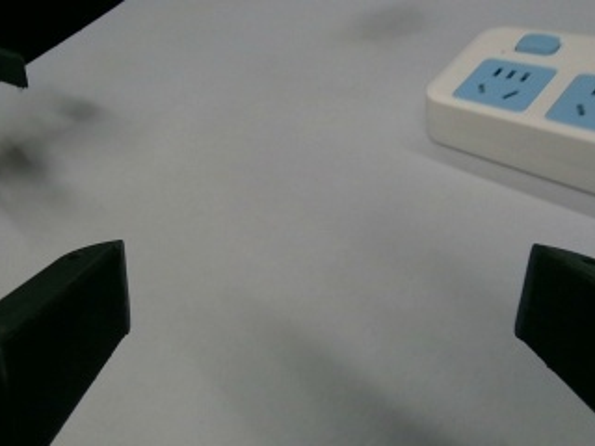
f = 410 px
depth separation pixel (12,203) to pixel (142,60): 96 mm
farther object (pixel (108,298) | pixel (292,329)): Pixel (292,329)
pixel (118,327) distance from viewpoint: 85 mm
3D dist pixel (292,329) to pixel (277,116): 156 mm
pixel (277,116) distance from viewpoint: 276 mm
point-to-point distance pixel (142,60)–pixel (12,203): 189 mm
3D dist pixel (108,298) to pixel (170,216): 168 mm
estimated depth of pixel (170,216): 244 mm
